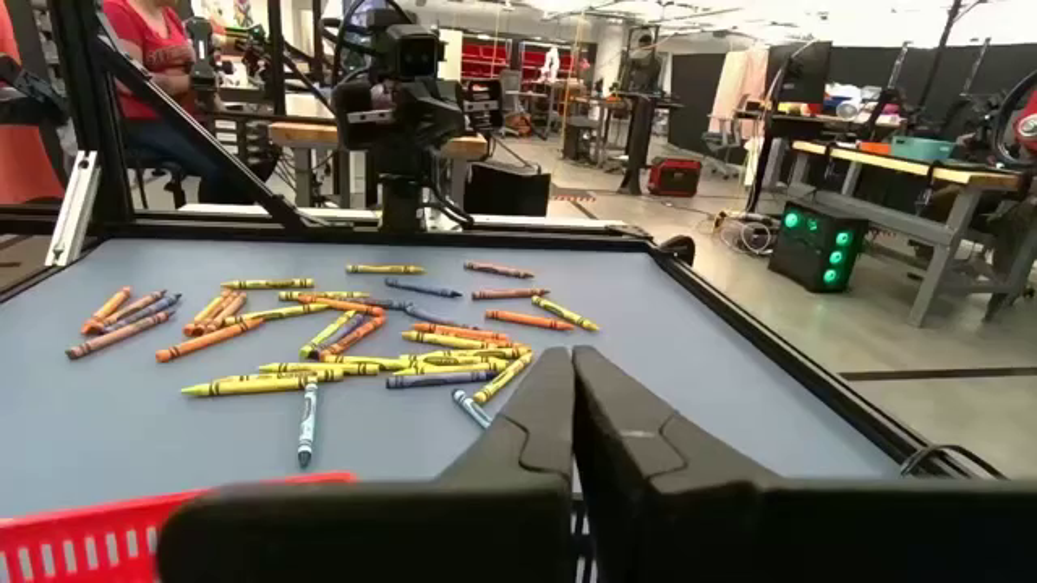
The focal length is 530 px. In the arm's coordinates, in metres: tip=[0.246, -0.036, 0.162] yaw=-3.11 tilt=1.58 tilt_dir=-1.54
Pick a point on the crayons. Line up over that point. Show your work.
Crayons: at (339, 331)
Going straight down, the gripper lands: below the picture
Offset right in the picture: about -0.152 m
Offset up in the picture: about 0.333 m
Picture right, in the arm's axes = (cos(yaw), sin(yaw)) = (cos(-3.11), sin(-3.11)) = (-1.000, -0.032)
Picture up, in the arm's axes = (-sin(yaw), cos(yaw)) = (0.032, -1.000)
Move = offset right * picture right + offset up * picture up = -0.152 * (-1.000, -0.032) + 0.333 * (0.032, -1.000) = (0.163, -0.328) m
Goal = tip + move = (0.246, -0.036) + (0.163, -0.328) = (0.409, -0.364) m
Distance to move = sqrt(0.163^2 + (-0.328)^2) = 0.366 m
Lined up before the move (within 0.02 m)? 0.366 >= 0.02, so no
